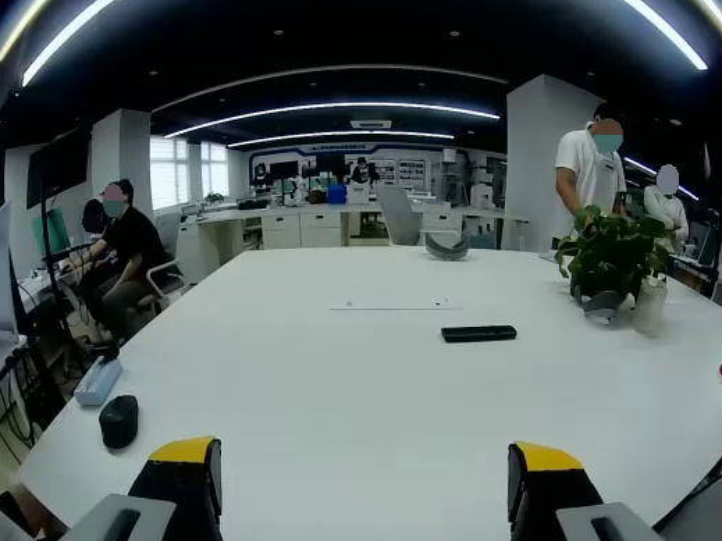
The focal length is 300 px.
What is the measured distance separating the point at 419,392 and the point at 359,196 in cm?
286.6

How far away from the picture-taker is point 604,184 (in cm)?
119.6

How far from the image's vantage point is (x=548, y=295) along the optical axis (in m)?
0.715

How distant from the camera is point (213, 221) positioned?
9.152 ft

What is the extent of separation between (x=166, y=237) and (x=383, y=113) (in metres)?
4.379

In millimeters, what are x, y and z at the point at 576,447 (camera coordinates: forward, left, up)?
(240, -267, -210)

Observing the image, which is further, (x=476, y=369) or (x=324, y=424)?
(x=476, y=369)

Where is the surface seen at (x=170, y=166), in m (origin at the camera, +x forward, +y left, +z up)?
(4.012, 3.218, 1.849)

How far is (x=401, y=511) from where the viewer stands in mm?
205

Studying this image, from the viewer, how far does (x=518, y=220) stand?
9.032 ft

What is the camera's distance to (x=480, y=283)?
0.821m

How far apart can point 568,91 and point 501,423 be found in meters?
3.220

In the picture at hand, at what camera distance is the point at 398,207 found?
1.728 m

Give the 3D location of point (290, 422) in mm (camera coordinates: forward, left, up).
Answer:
(326, 91, -188)

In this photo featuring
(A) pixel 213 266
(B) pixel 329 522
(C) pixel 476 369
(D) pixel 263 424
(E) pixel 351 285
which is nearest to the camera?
(B) pixel 329 522

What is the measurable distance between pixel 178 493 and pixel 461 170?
5695 mm

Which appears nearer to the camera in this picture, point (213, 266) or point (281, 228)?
point (281, 228)

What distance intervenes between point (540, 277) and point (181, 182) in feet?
17.596

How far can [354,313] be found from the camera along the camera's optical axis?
63.0 centimetres

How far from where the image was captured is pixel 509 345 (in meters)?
0.484

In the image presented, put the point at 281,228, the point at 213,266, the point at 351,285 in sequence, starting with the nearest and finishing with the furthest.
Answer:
the point at 351,285 → the point at 281,228 → the point at 213,266

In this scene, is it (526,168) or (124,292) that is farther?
(526,168)

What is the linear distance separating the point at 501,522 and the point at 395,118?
5.672 metres
